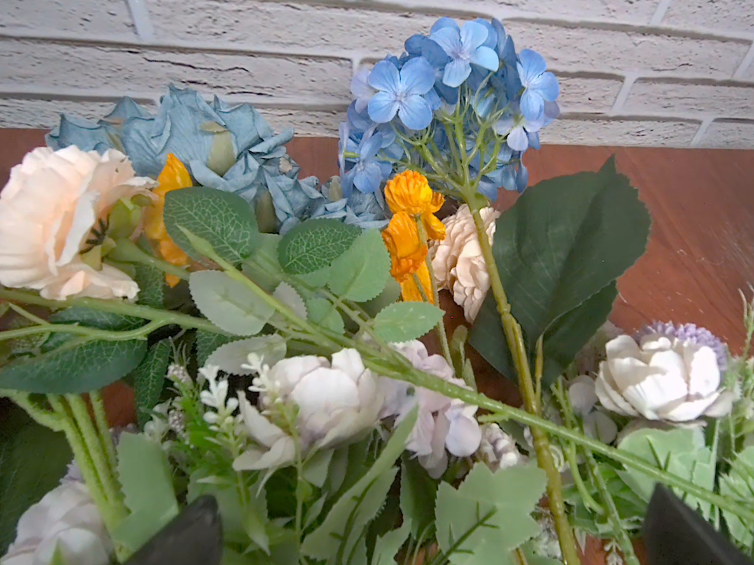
### up or down in the picture so the gripper points at the green stem @ (570, 557)
Down

### L/R offset to the white bloom @ (67, 186) from the tips, in centimetres?
14.5 cm left

### Right or left: which way to slide the gripper toward the green stem @ (570, 557)?
Right

